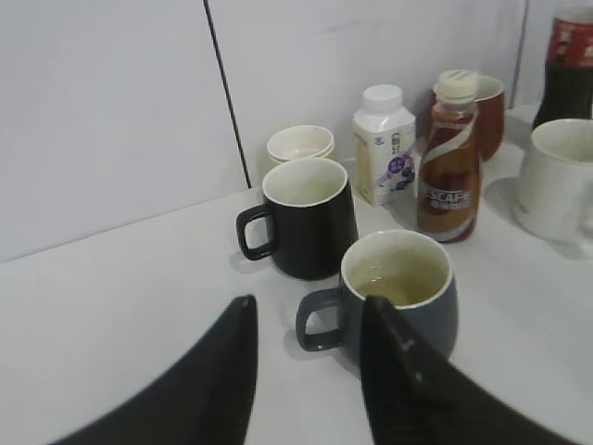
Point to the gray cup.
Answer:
[408, 298]

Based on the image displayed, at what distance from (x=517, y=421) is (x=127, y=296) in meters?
0.43

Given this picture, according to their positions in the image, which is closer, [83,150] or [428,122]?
[83,150]

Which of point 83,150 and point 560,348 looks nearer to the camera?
point 560,348

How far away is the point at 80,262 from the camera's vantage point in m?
0.50

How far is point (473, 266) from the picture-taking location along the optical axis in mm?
421

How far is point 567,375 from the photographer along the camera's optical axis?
32.5 cm

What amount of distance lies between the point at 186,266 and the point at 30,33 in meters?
0.26

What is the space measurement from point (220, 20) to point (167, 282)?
0.878 feet

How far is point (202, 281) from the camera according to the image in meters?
0.45

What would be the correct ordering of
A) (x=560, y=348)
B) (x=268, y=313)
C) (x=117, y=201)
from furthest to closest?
(x=117, y=201), (x=268, y=313), (x=560, y=348)

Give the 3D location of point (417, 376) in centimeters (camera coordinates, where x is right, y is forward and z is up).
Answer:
(2.1, 8.0, -2.9)

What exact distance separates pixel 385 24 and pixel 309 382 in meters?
0.40

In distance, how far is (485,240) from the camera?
0.45 m

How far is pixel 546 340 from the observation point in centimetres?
35.0

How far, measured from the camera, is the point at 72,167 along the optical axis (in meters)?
0.48

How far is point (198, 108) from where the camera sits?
50.1 centimetres

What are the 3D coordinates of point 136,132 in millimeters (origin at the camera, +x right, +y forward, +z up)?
(-171, 489, 80)
